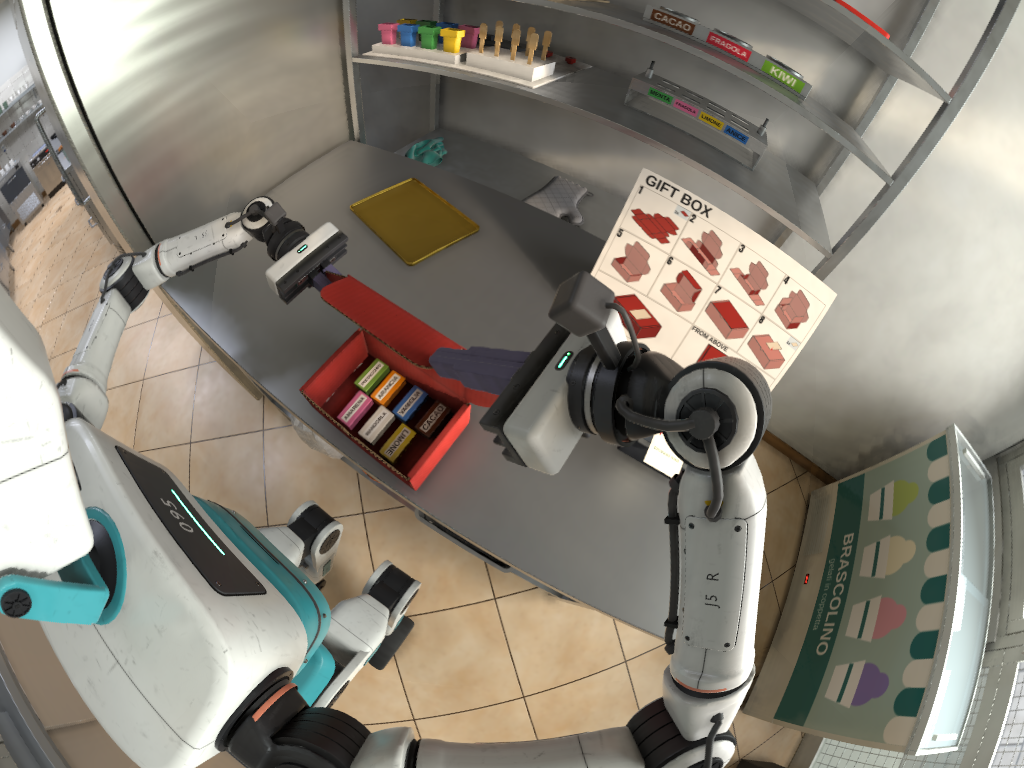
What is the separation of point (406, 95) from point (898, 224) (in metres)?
1.745

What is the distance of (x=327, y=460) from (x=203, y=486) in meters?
0.594

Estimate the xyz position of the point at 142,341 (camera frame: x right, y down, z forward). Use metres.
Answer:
(-2.018, -0.232, 1.415)

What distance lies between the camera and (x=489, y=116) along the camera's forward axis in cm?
113.0

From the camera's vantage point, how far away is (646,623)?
0.484 metres

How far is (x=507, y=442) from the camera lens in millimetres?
255

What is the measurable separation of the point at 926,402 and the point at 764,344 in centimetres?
121.5

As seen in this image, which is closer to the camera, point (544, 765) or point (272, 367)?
point (544, 765)

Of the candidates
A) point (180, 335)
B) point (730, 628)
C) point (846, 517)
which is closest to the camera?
point (730, 628)

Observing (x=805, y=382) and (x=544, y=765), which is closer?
(x=544, y=765)

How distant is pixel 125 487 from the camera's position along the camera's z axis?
0.659 ft

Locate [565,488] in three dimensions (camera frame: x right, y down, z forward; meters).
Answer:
(0.081, 0.159, 0.571)

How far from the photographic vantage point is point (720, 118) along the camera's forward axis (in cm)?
58.6

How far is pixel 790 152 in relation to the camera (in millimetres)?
721

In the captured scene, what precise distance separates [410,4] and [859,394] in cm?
221.6

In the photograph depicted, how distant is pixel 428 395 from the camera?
23.83 inches

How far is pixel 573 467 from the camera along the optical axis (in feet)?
1.928

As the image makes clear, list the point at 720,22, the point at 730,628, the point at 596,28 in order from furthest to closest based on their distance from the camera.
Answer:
the point at 596,28 → the point at 720,22 → the point at 730,628

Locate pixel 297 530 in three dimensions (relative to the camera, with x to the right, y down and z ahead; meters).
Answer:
(-0.525, 0.359, 0.799)

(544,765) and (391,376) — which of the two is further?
(391,376)

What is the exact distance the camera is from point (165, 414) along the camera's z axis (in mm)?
1283

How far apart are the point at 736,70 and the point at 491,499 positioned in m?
0.807

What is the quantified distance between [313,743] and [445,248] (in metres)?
0.809
